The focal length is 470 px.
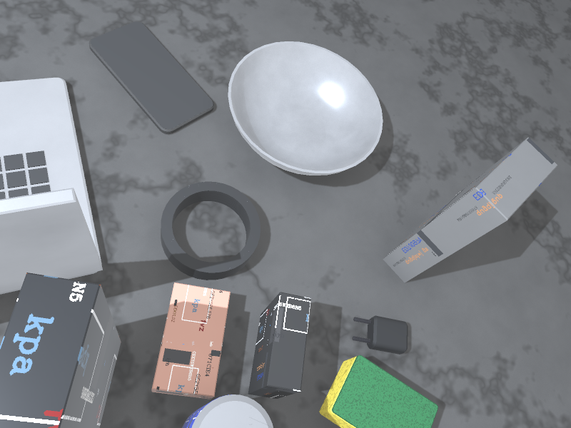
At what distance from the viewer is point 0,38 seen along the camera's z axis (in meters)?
0.514

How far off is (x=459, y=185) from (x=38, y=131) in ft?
1.578

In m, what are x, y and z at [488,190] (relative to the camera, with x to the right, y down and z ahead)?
(0.160, -0.018, 0.369)

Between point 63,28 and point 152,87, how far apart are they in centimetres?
12.9

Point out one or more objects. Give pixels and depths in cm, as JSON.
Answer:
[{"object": "phone", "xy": [152, 76], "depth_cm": 53.3}, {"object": "box", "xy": [280, 347], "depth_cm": 36.7}]

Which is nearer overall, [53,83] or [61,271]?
[61,271]

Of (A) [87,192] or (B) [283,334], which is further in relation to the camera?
(A) [87,192]

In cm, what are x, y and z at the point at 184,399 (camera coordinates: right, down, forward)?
(-8.8, 16.2, 41.0)

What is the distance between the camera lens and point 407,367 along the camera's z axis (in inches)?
18.60

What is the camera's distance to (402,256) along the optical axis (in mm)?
488

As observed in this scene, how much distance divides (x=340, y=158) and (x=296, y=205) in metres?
0.078

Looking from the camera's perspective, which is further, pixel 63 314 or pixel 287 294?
pixel 287 294

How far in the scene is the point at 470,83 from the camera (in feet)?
2.211

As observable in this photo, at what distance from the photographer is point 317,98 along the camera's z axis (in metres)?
0.580

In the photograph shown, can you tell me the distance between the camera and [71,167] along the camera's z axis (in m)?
0.460

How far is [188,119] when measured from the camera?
0.521 metres

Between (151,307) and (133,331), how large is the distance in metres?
0.026

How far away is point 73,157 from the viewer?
465 millimetres
